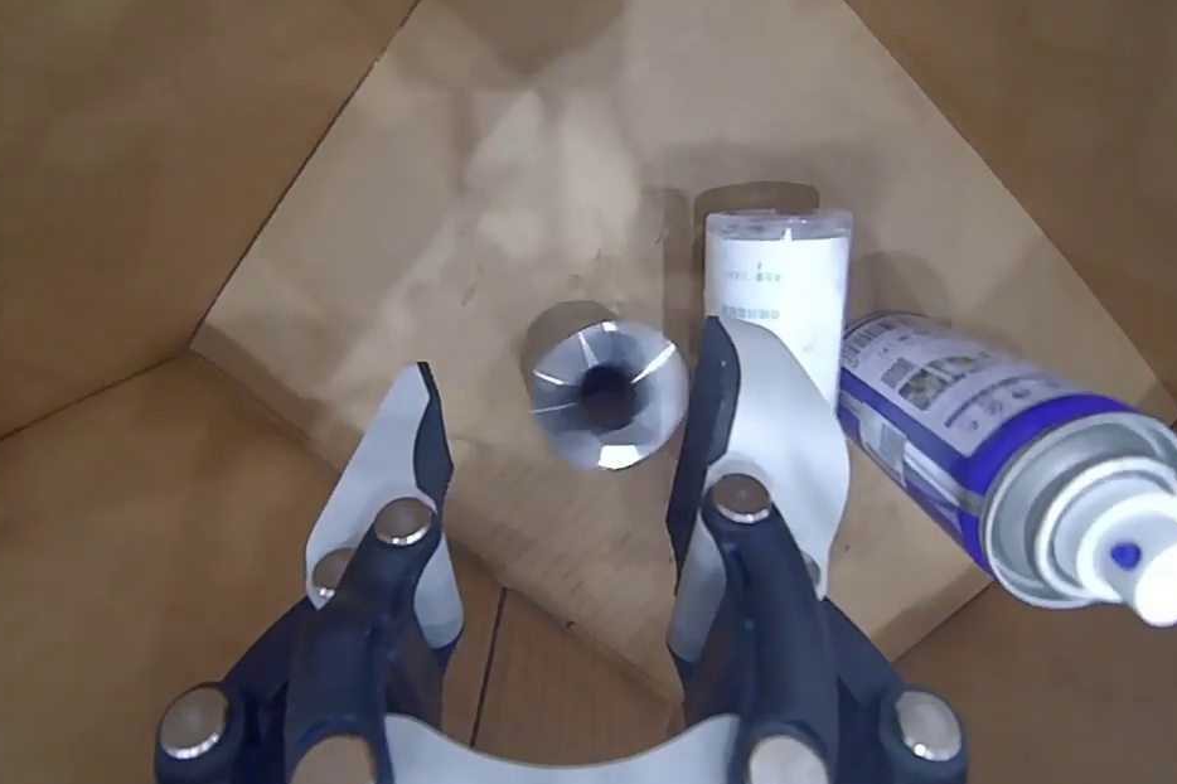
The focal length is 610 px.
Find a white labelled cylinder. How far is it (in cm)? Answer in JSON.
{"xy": [780, 266], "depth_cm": 16.3}
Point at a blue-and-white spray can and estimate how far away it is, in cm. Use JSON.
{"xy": [976, 419], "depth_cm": 14.1}
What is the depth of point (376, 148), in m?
0.19
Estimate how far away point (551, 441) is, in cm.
19.4
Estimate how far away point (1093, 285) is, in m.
0.19
